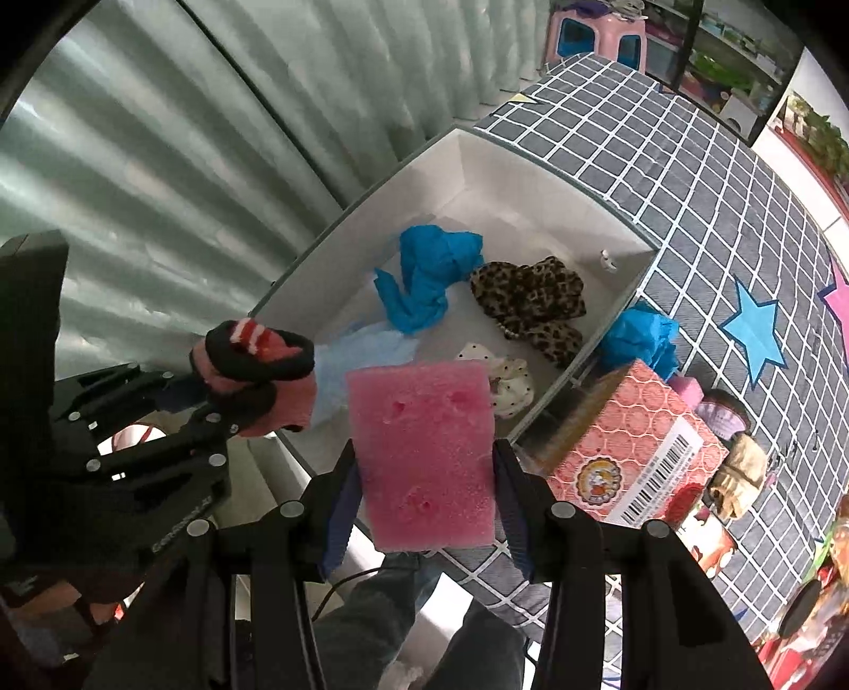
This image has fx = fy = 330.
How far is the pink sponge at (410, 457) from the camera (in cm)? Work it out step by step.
Real size ~ 4.5 cm
Endpoints: (358, 462), (491, 451)
Size in the image = sqrt((491 - 358)**2 + (462 - 451)**2) = 133 px
Depth = focal length * real size / size in the image = 330 * 4.5 / 133 = 11.2 cm
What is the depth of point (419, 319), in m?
0.264
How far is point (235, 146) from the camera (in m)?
0.511
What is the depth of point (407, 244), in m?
0.279
